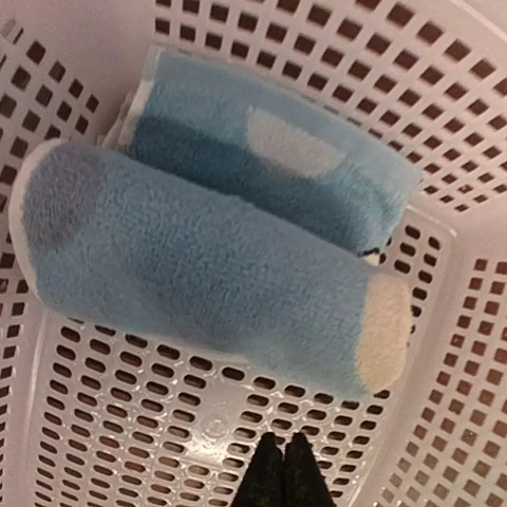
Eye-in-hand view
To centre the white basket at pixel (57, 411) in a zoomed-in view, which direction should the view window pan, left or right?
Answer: Left.
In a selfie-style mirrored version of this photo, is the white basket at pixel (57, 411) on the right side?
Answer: Yes.
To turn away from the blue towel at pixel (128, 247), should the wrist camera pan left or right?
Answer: Right.
